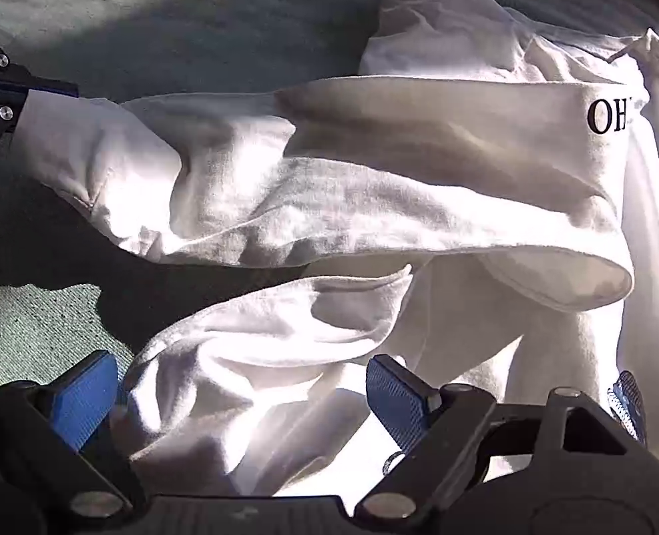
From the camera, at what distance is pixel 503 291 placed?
22.3 cm

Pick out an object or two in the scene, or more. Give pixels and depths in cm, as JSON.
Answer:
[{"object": "sleeve", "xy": [75, 149], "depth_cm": 20.1}]

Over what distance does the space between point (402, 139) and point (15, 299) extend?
219 mm

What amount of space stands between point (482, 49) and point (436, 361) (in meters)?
0.187

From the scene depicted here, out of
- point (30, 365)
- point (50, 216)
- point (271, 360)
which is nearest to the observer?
point (271, 360)

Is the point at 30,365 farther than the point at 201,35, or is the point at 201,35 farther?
the point at 201,35

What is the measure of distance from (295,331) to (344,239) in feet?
0.116

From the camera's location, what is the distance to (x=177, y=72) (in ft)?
0.979

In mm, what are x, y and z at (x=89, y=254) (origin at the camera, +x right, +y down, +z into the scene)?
(-128, -6, 247)

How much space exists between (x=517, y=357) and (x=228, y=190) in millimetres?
151

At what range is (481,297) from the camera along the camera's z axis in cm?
22.3

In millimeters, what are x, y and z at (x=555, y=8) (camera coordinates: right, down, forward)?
(186, -196, 323)

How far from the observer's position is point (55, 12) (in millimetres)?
342

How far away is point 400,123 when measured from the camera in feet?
0.672

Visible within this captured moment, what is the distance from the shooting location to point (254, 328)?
0.159 m

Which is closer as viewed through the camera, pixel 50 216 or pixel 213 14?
pixel 50 216

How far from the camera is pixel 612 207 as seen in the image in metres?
0.177

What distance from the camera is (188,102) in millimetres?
228
